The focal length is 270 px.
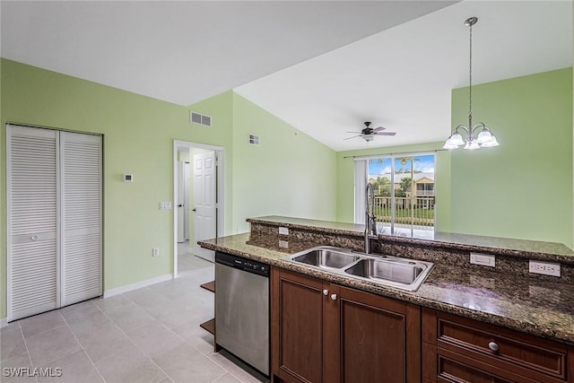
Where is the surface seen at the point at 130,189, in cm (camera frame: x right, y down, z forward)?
(-203, -2, 346)

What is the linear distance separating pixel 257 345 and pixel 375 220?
47.6 inches

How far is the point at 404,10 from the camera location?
1.83 metres

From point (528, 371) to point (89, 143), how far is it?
13.3 feet

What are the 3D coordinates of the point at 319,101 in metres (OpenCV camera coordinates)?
(0.61, -1.66, 4.94)

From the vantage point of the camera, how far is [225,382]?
1.87 meters

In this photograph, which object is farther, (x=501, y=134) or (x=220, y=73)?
(x=501, y=134)

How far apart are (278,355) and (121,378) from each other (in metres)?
1.16

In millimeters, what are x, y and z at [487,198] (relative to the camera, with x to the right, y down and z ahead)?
(2848, 102, 3789)

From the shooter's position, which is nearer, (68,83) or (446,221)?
(68,83)

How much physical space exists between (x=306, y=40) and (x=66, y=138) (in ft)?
9.11

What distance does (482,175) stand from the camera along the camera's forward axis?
382 centimetres

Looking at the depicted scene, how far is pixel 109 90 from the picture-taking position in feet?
10.6

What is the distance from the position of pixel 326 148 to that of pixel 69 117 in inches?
231

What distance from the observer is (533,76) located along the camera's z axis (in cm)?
345

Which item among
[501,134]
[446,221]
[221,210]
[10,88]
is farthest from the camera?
[446,221]

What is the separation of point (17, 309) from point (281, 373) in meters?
2.82

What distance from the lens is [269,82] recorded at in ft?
14.6

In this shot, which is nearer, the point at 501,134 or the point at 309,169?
the point at 501,134

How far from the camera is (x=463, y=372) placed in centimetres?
112

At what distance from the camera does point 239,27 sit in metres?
2.11

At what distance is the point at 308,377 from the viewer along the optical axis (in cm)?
161

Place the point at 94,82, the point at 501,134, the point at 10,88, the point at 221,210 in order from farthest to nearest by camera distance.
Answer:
1. the point at 221,210
2. the point at 501,134
3. the point at 94,82
4. the point at 10,88
